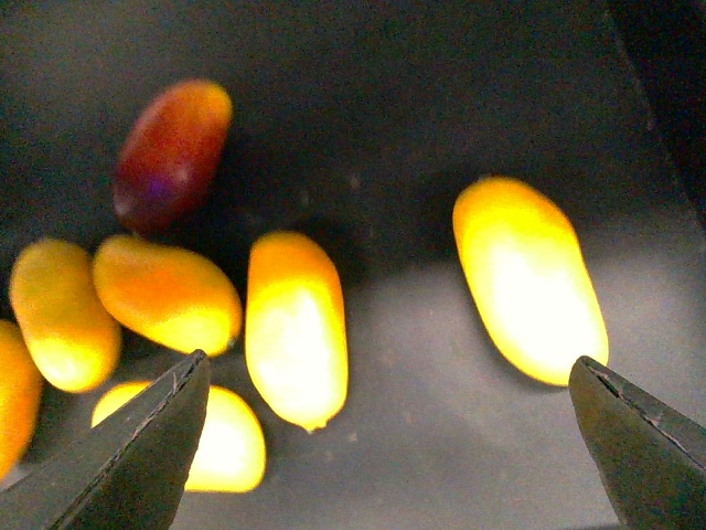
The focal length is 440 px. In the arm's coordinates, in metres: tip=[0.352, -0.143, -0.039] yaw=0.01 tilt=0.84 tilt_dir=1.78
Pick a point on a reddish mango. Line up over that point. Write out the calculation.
Reddish mango: at (171, 137)
Spot straight below the gripper: (424, 392)
Offset right in the image ≈ -0.164 m
Offset up in the image ≈ 0.165 m
Image right, in the arm's axes = (cos(yaw), sin(yaw)) = (cos(0.01), sin(0.01)) = (1.000, 0.010)
Image up, in the arm's axes = (-sin(yaw), cos(yaw)) = (-0.010, 1.000)
Move = offset right × image right + offset up × image up = -0.164 × (1.000, 0.010) + 0.165 × (-0.010, 1.000) = (-0.166, 0.163) m
Goal = tip + move = (0.352, -0.143) + (-0.166, 0.163) = (0.186, 0.020) m
Distance to move = √((-0.166)² + 0.163²) = 0.233 m
Lined up before moving (within 0.02 m)? 0.233 ≥ 0.02, so no
